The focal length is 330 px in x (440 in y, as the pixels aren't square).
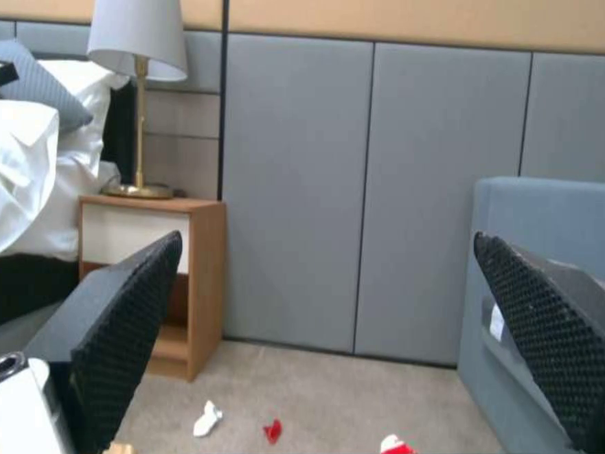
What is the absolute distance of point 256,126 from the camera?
1.340 metres

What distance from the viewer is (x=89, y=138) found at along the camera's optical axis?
3.746 ft

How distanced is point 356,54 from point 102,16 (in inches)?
33.93

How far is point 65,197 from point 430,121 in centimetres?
125.9

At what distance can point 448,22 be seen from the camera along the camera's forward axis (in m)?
1.219

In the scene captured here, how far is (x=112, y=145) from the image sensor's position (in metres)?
1.329

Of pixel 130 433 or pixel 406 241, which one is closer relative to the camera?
pixel 130 433

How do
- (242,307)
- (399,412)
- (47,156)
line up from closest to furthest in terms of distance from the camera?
(47,156)
(399,412)
(242,307)

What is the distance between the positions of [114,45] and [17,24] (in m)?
0.707

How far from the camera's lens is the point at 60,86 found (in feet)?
3.474

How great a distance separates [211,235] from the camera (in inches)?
48.98

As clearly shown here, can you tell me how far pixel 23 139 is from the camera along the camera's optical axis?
0.796 m

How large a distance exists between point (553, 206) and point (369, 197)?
24.04 inches

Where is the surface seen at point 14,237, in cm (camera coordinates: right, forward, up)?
(-68.1, 77.9, -1.9)

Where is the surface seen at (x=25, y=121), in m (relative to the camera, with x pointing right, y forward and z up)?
(-0.681, 0.812, 0.193)

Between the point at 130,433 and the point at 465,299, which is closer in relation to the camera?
the point at 130,433

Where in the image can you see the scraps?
[207, 419]

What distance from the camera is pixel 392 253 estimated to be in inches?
53.11
